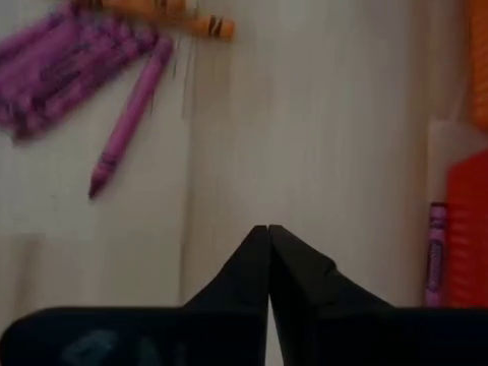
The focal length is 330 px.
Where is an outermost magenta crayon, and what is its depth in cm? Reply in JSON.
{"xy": [151, 74], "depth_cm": 17.0}
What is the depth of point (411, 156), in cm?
19.3
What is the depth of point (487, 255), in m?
0.155
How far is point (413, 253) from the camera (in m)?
0.189
